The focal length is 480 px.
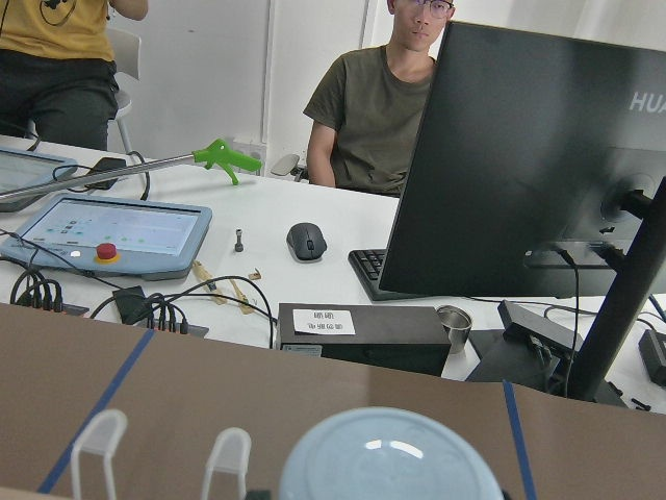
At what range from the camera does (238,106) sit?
2335 mm

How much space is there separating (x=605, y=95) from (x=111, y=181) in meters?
0.936

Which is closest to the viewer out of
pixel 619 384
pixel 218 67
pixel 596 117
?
pixel 596 117

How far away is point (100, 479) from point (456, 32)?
1.596 feet

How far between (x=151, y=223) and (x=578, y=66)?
710mm

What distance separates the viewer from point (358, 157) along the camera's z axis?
1.471 meters

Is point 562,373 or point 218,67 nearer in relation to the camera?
point 562,373

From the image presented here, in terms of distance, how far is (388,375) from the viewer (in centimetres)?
52.5

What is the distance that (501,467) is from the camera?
444 millimetres

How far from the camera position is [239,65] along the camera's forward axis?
7.333 feet

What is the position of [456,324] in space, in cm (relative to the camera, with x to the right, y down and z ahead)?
(18.6, 11.6, 73.4)

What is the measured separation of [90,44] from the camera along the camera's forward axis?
1432 mm

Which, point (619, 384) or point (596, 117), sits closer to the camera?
point (596, 117)

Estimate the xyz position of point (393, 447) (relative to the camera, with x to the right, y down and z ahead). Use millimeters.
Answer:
(22, 74, 179)

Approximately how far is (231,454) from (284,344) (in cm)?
35.4

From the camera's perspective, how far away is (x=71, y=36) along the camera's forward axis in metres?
1.387

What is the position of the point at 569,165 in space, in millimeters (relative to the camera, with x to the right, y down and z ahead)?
(257, -91, 526)

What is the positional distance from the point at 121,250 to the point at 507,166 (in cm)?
60.5

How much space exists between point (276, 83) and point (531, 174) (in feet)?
6.358

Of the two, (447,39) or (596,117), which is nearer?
(447,39)

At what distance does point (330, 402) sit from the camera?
485mm

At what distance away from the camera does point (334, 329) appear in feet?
2.084

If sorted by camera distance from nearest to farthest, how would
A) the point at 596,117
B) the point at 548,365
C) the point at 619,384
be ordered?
1. the point at 596,117
2. the point at 548,365
3. the point at 619,384
